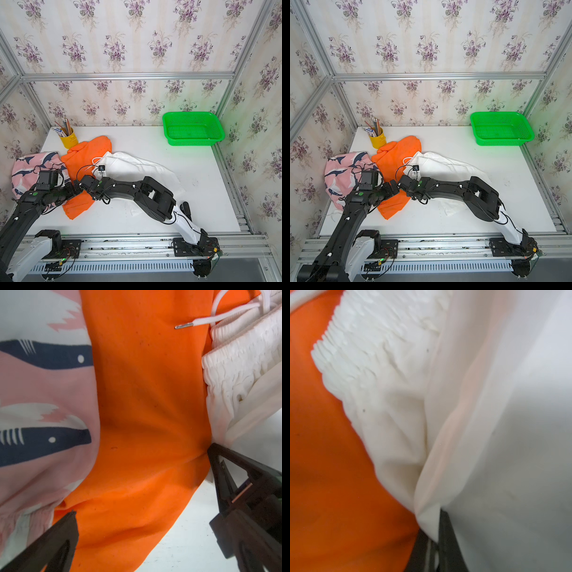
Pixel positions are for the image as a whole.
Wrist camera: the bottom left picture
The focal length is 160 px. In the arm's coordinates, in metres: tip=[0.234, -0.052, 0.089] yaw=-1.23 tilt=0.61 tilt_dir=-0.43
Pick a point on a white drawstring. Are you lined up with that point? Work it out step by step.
White drawstring: pixel (221, 317)
Spot straight below the gripper: (129, 484)
Error right in the image ≈ 0.099 m
Error up in the image ≈ 0.160 m
Image right, in the arm's axes = (cos(yaw), sin(yaw)) = (cos(-1.23), sin(-1.23)) = (0.334, -0.942)
Image up, in the arm's axes = (-sin(yaw), cos(yaw)) = (0.942, 0.334)
Move = error right × image right + error up × image up = 0.099 × (0.334, -0.942) + 0.160 × (0.942, 0.334) = (0.184, -0.040) m
New position = tip + move = (0.234, -0.052) + (0.184, -0.040) = (0.418, -0.092) m
Length of the move = √(0.184² + (-0.040)²) = 0.188 m
Lined up (within 0.02 m)? 0.188 ≥ 0.02, so no
